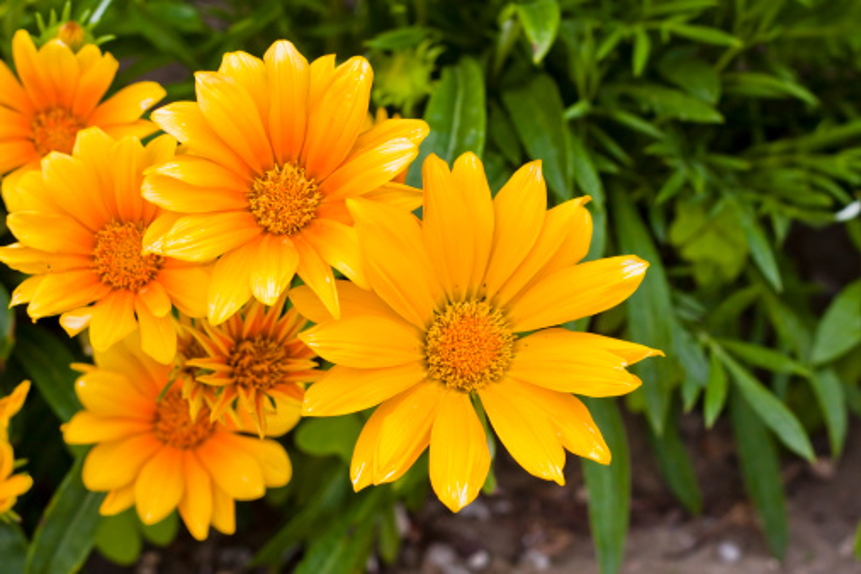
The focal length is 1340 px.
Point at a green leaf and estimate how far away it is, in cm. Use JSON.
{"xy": [647, 311], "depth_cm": 37.4}
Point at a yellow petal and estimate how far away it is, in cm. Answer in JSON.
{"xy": [515, 223], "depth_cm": 26.5}
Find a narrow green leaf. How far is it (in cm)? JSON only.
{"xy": [761, 472], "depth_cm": 42.9}
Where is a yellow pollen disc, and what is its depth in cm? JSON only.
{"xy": [469, 345], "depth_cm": 27.4}
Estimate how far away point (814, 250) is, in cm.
49.6
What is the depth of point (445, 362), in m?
0.27
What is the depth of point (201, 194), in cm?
25.6
